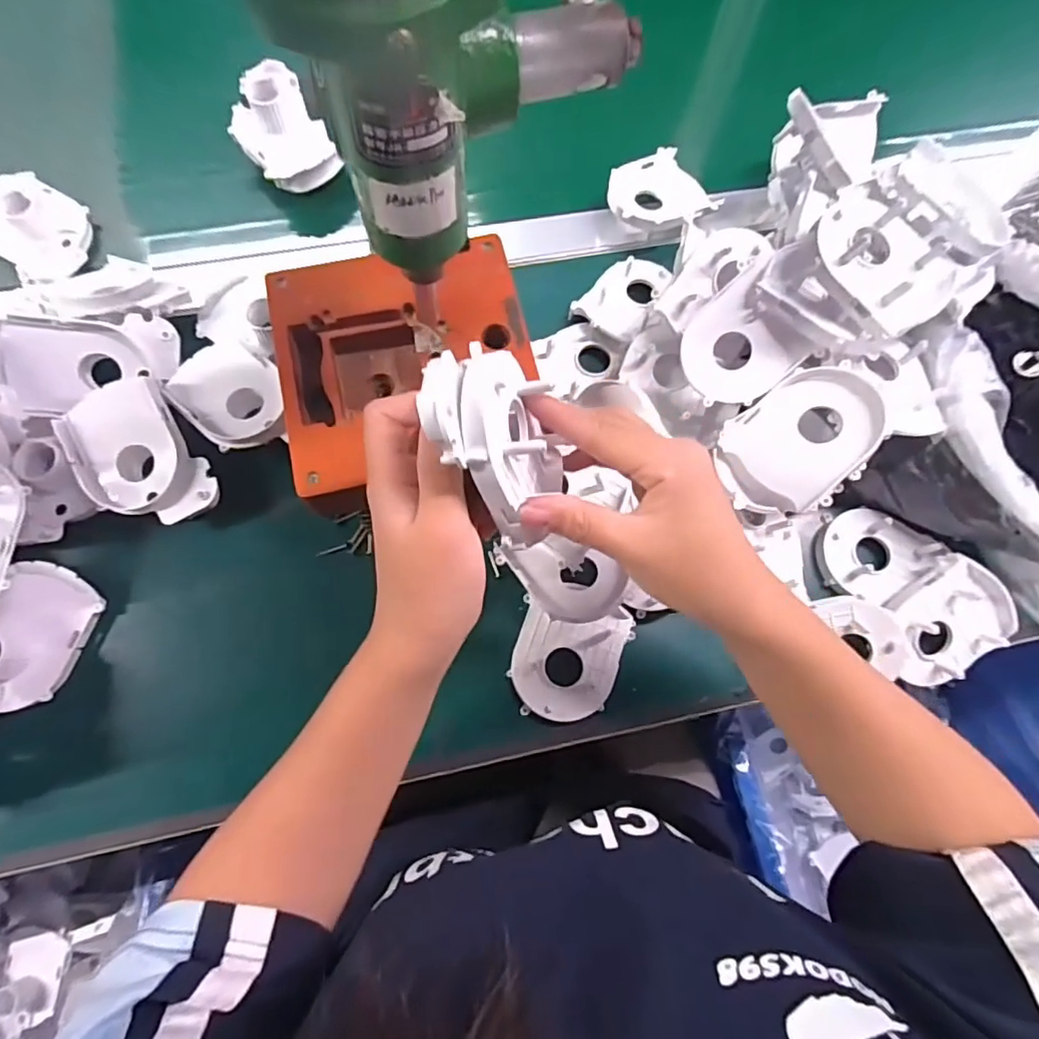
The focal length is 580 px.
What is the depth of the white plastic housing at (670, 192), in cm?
45.1
